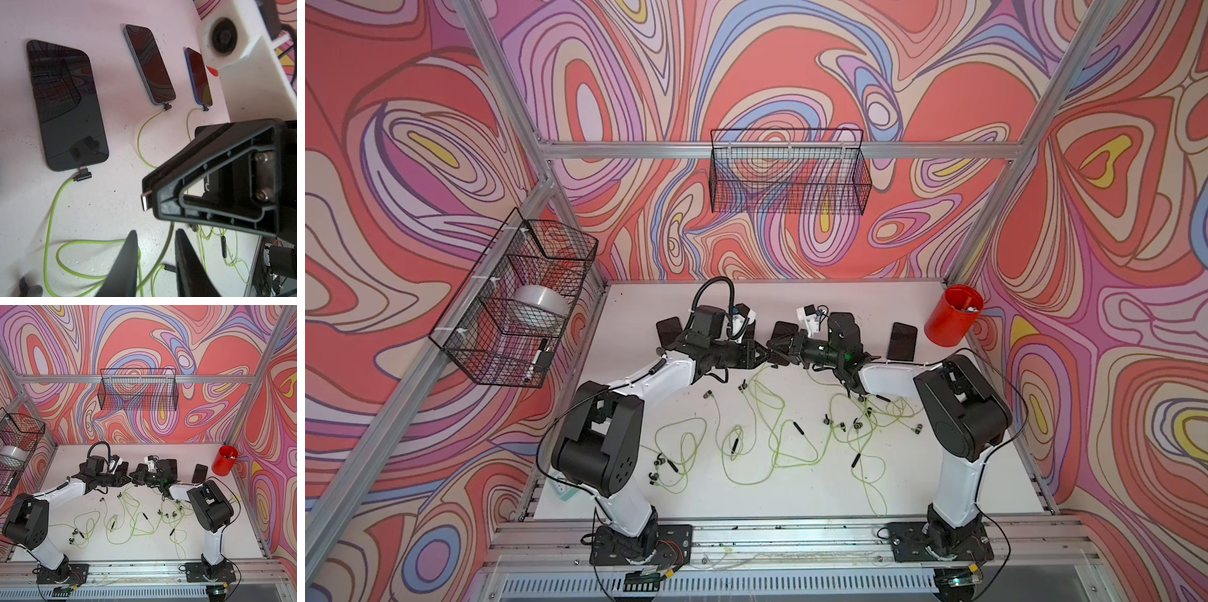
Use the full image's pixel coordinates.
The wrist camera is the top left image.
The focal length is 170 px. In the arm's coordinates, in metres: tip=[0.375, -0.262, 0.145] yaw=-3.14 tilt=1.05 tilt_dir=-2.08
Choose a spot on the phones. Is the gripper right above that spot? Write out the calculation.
Phones: at (68, 108)
Going straight down, the gripper lands at: (81, 229)
Offset right in the picture: about -0.039 m
Offset up in the picture: about 0.128 m
Picture right, in the arm's axes = (cos(yaw), sin(yaw)) = (cos(-3.14), sin(-3.14)) = (-1.000, -0.002)
Picture up, in the arm's axes = (-sin(yaw), cos(yaw)) = (0.002, -1.000)
Move = offset right * picture right + offset up * picture up = -0.039 * (-1.000, -0.002) + 0.128 * (0.002, -1.000) = (0.039, -0.128) m
New position = tip + move = (0.375, -0.262) + (0.039, -0.128) = (0.414, -0.390) m
Length of the move = sqrt(0.039^2 + (-0.128)^2) = 0.134 m
Lined up (within 0.02 m)? 0.134 >= 0.02, so no
